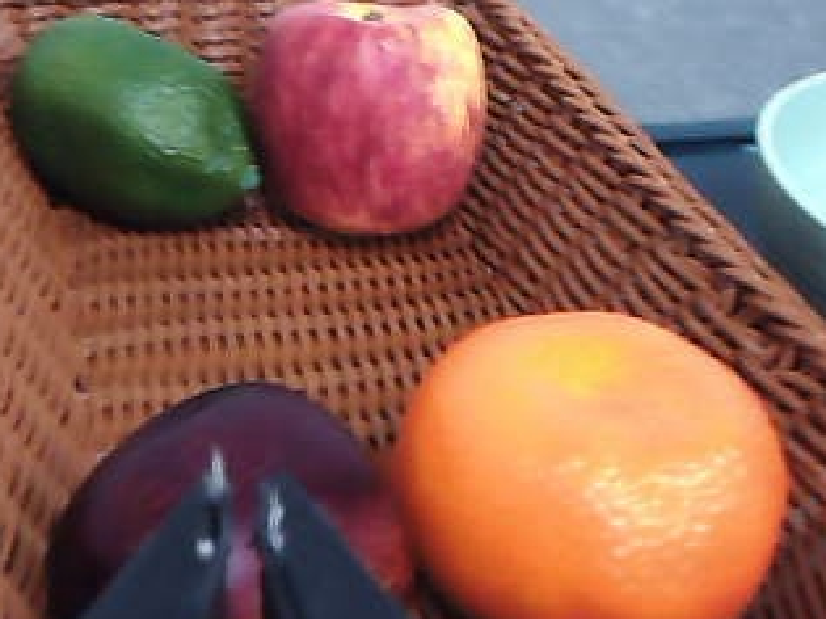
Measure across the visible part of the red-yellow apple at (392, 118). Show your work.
Physical span ≈ 6.8 cm
Endpoints: (252, 114), (482, 122)
Apparent span = √((482 − 252)² + (122 − 114)²) = 230 px
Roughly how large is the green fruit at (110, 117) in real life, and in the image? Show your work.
Physical span ≈ 8.0 cm
Endpoints: (17, 74), (255, 185)
Apparent span = √((255 − 17)² + (185 − 74)²) = 263 px
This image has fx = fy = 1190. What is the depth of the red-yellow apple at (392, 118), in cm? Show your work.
Distance from the camera = focal length × physical span ÷ apparent span = 1190 × 6.8 ÷ 230 = 35.2 cm
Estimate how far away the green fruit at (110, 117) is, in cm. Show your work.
Distance from the camera = focal length × physical span ÷ apparent span = 1190 × 8.0 ÷ 263 = 36.2 cm
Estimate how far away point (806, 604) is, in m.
0.241
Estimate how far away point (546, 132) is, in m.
0.362
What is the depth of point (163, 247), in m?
0.369
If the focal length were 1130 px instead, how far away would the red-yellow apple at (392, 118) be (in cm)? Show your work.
Distance from the camera = focal length × physical span ÷ apparent span = 1130 × 6.8 ÷ 230 = 33.4 cm
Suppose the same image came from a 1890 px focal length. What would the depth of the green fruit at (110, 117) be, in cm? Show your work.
Distance from the camera = focal length × physical span ÷ apparent span = 1890 × 8.0 ÷ 263 = 57.5 cm
